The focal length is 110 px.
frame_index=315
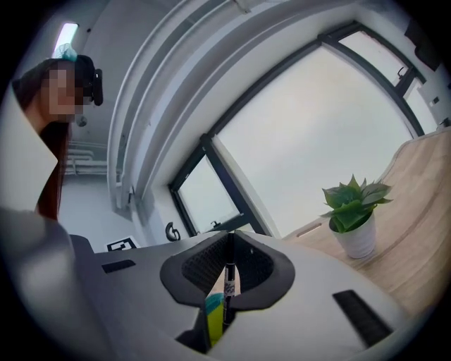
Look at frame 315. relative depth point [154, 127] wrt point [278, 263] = 80 cm
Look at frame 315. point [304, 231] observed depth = 39 cm
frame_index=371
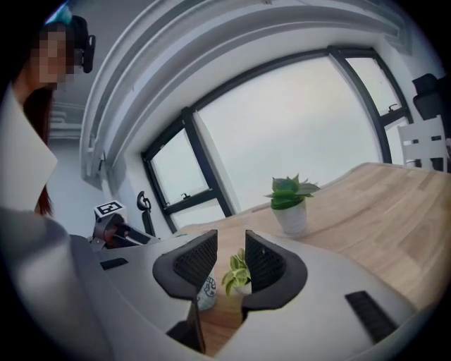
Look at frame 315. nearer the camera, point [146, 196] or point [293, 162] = point [293, 162]
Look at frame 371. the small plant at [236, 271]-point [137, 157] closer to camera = the small plant at [236, 271]
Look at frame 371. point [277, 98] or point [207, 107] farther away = point [207, 107]
